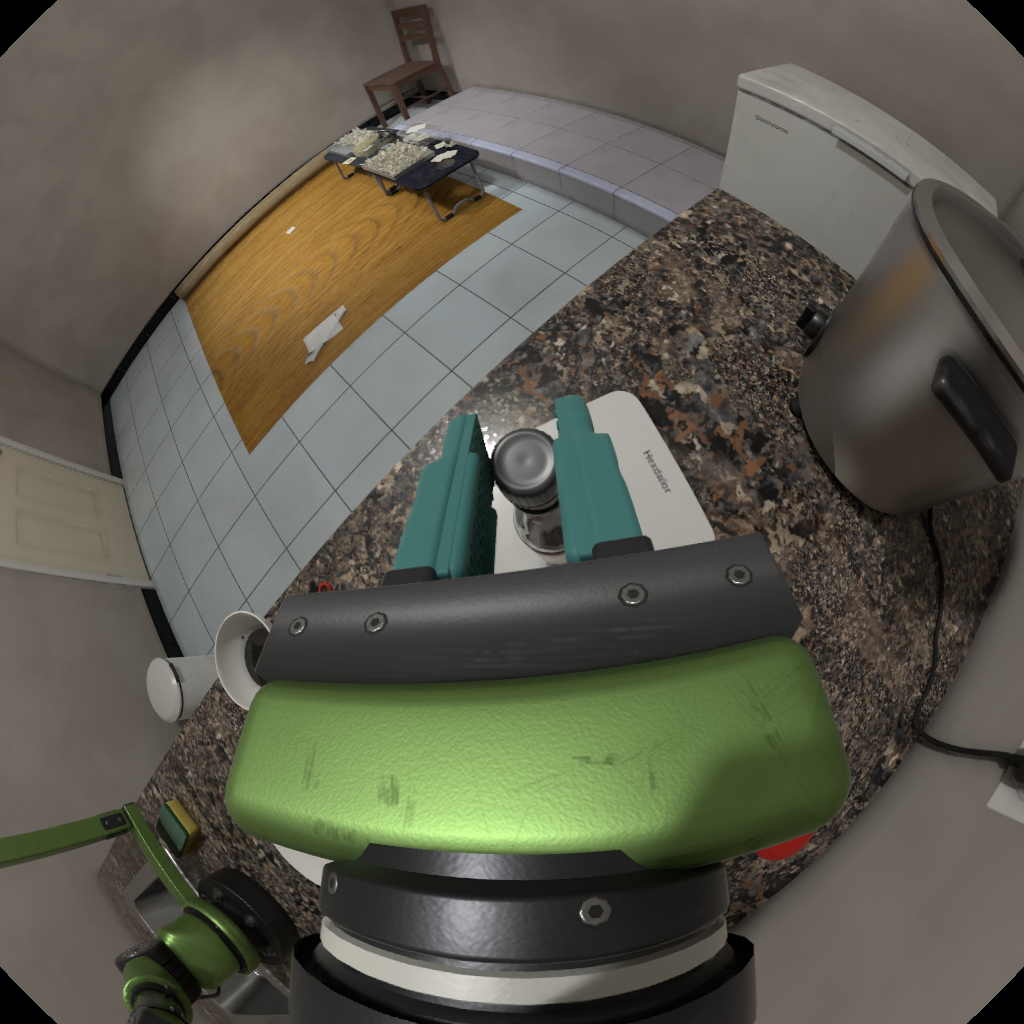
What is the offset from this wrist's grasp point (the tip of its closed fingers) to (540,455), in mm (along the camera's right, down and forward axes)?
(6, 7, -5)

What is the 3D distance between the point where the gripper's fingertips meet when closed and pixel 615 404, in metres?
0.23

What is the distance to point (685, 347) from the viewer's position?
14.57 inches

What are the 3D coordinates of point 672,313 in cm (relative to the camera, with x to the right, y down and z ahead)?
(17.0, -21.0, 38.0)

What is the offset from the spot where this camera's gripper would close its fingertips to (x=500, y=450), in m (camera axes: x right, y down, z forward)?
(-0.008, 0.005, -0.002)

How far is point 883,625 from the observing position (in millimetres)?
278

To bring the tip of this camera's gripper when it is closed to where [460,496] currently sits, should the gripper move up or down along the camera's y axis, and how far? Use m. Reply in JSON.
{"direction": "down", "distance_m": 0.023}

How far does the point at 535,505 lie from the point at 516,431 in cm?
2.9

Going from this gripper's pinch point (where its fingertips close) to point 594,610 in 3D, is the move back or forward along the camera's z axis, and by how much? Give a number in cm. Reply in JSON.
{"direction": "back", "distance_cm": 9.1}

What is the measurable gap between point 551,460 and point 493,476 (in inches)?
0.85

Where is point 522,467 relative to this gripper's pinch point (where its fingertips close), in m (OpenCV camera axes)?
(0.000, 0.012, -0.005)

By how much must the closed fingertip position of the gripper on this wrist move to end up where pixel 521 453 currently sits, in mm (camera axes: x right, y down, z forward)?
(-1, 6, -4)

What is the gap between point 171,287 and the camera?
6.522 ft

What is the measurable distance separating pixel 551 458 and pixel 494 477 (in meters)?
0.02

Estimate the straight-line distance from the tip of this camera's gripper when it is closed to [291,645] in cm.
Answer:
10.9

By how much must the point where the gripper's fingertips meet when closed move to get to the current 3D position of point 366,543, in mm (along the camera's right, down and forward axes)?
(-147, 58, 237)

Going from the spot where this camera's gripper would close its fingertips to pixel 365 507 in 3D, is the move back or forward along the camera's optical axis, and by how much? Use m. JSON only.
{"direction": "forward", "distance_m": 0.245}

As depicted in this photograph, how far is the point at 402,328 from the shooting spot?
1.55 m

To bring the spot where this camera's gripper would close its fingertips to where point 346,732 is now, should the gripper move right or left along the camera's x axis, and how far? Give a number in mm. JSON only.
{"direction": "left", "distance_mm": 28}

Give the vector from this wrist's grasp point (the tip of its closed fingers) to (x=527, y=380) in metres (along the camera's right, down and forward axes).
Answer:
(0.011, -0.102, 0.241)
